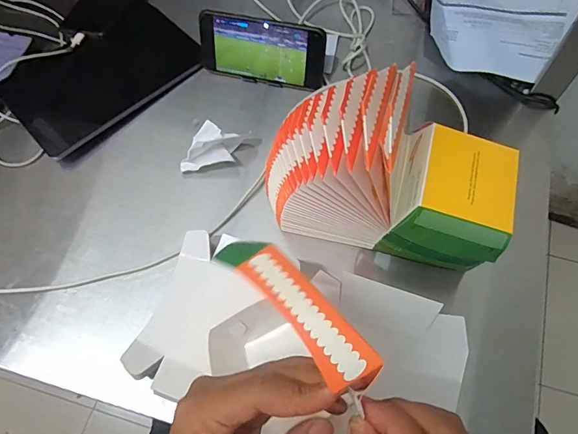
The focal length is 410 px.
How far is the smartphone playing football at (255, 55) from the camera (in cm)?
55.9
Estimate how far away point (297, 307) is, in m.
0.252
